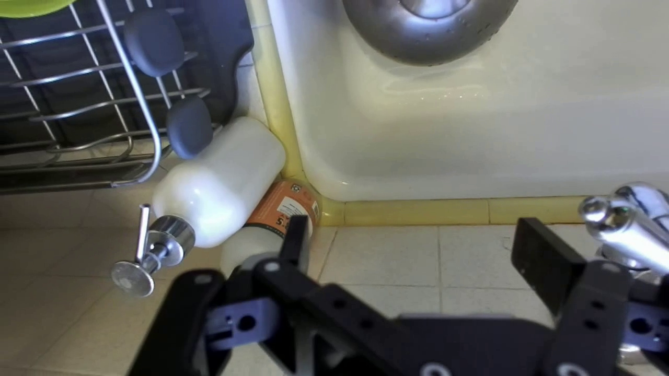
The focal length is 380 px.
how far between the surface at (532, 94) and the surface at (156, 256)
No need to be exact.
~0.46 m
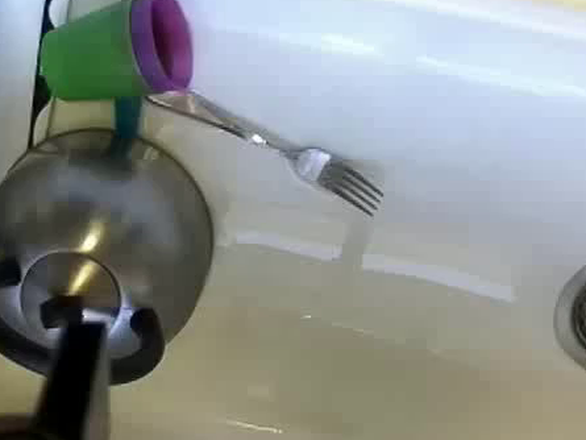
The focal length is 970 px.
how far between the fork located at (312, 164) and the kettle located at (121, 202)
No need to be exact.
~0.16 m
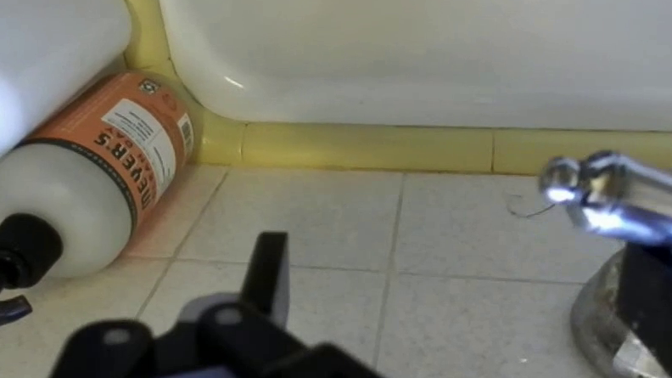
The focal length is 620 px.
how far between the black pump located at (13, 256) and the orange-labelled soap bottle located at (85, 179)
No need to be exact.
~0.04 m
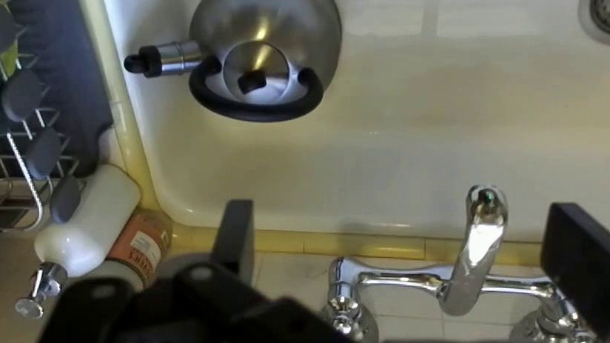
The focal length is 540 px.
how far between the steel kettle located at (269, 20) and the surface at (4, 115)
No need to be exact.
~0.29 m
